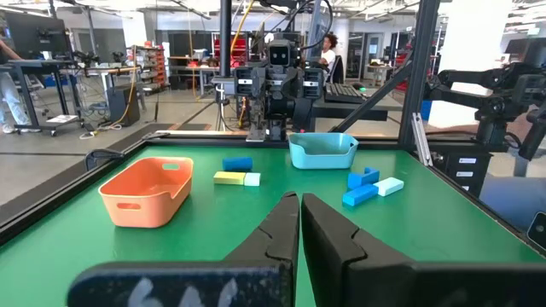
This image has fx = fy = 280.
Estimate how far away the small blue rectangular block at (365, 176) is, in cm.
63.9
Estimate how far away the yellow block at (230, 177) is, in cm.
58.8
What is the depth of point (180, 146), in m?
0.78
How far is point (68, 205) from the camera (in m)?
0.49
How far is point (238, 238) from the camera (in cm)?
41.9
